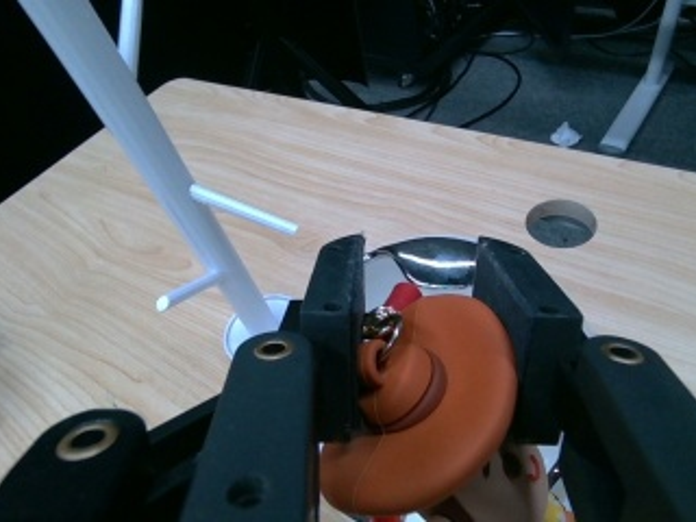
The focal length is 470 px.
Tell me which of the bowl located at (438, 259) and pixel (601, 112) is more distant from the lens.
pixel (601, 112)

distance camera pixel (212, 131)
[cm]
53.9cm

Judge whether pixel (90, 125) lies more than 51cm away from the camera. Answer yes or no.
yes

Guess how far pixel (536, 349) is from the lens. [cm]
7.2cm

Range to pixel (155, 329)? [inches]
14.5in

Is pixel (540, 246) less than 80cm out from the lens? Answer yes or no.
yes

